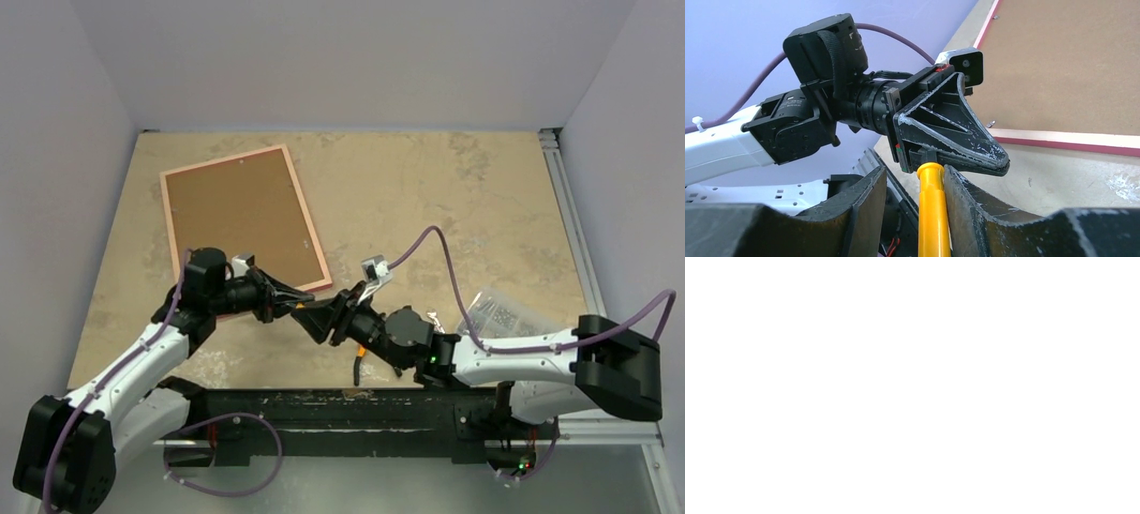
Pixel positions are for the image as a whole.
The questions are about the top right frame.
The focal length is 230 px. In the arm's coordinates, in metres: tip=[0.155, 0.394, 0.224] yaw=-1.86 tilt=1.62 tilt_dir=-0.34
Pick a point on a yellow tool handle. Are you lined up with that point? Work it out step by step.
Yellow tool handle: at (933, 209)
Where the gripper would land if lowered straight down: (1041, 250)
Error right in the picture: about 0.013 m (measured parallel to the ground, though from here the point appears left of the landing spot)
Error up in the picture: about -0.030 m (measured parallel to the ground, though from here the point appears above the landing spot)
Picture right, in the arm's axes = (cos(yaw), sin(yaw)) = (cos(-1.86), sin(-1.86)) = (-0.285, -0.958)
Picture up, in the arm's axes = (-sin(yaw), cos(yaw)) = (0.958, -0.285)
Move = error right * picture right + error up * picture up = 0.013 * (-0.285, -0.958) + (-0.030) * (0.958, -0.285) = (-0.032, -0.004) m
New position = tip + move = (0.155, 0.394) + (-0.032, -0.004) = (0.123, 0.390) m
Distance to move = sqrt((-0.032)^2 + (-0.004)^2) = 0.032 m
Lined up (within 0.02 m)? 0.032 >= 0.02, so no
